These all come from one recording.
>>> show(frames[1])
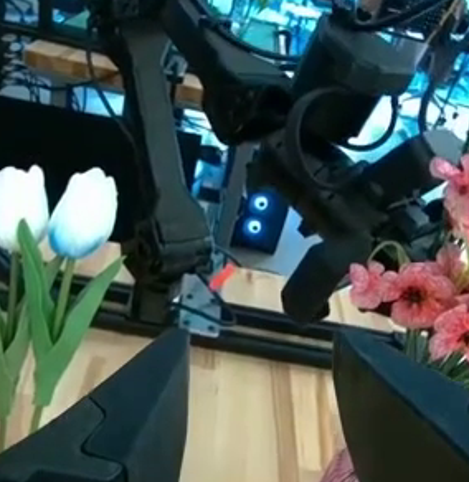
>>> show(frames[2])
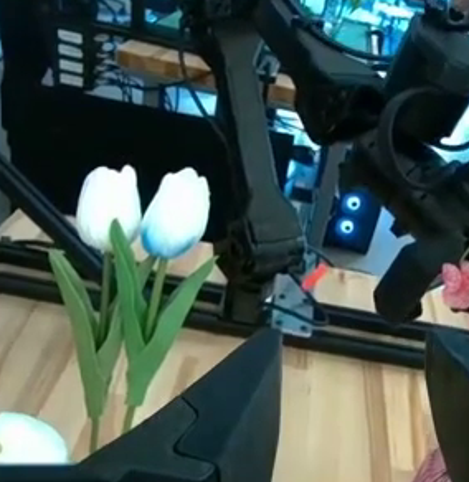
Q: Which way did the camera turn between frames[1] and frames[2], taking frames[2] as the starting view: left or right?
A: right
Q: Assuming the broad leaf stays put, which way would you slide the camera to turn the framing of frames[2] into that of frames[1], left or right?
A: right
